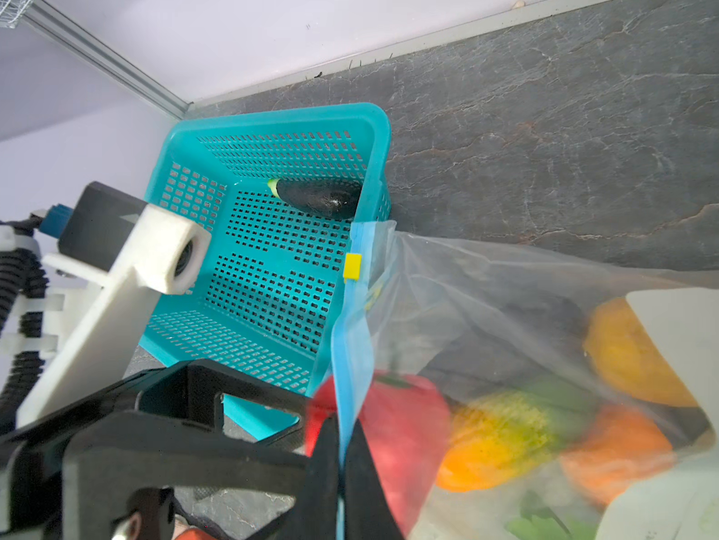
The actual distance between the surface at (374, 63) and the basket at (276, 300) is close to 31.3 centimetres.
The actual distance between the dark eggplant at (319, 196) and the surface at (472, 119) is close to 17.3 centimetres.
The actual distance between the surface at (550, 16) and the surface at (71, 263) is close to 41.7 centimetres.
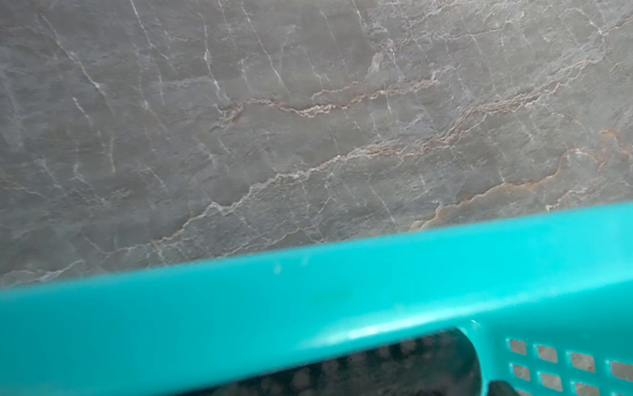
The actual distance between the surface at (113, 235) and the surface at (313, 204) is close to 7.9 centimetres.
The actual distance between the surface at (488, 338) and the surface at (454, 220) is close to 5.6 centimetres.
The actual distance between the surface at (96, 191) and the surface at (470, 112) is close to 17.6 centimetres.
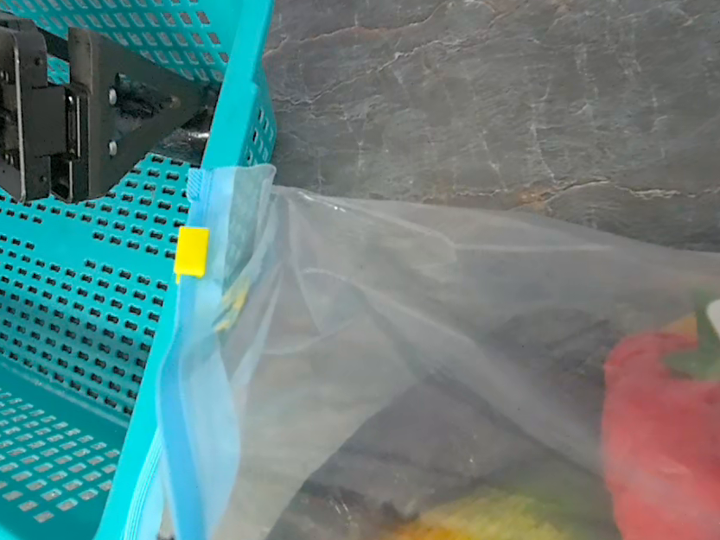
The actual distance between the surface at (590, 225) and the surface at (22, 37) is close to 24.3 centimetres.
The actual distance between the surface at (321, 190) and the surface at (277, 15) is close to 11.1 centimetres.
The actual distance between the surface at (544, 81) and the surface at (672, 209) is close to 7.3 centimetres.
